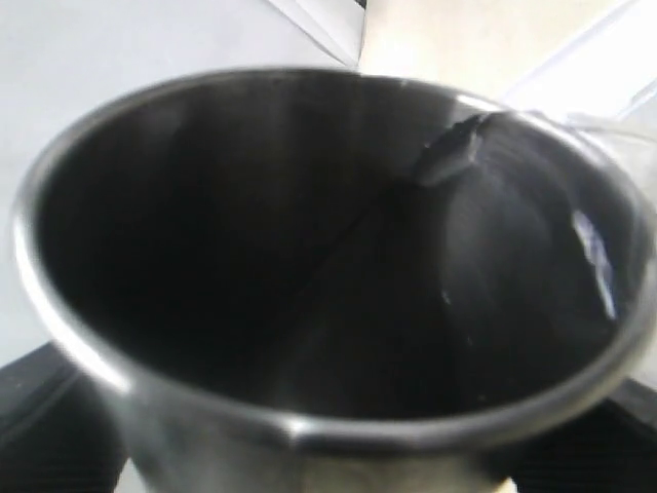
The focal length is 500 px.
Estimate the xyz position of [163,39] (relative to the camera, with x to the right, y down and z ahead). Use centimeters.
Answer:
(-18.8, -21.3, 58.9)

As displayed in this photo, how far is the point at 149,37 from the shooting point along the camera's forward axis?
577mm

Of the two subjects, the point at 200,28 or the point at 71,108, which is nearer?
the point at 71,108

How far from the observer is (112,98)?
51.4cm

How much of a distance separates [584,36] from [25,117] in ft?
1.547

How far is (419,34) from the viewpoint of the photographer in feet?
2.165

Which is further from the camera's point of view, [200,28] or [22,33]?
[200,28]

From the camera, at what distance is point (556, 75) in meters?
0.398

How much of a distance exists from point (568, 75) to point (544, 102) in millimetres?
24

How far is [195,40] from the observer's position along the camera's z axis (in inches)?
24.44

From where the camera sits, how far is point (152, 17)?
0.591 metres

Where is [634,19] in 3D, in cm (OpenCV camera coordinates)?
(21.6, -14.3, 35.7)

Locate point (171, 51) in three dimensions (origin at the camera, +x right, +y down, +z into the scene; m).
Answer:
(-0.179, -0.199, 0.590)

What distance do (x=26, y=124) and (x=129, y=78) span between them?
0.124 metres

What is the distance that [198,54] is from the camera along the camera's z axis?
0.613m

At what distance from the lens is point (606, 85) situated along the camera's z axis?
13.91 inches

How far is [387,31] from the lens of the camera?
766 mm

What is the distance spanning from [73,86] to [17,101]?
54 mm

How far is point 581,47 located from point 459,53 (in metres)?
0.173

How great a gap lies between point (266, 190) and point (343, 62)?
0.713 meters
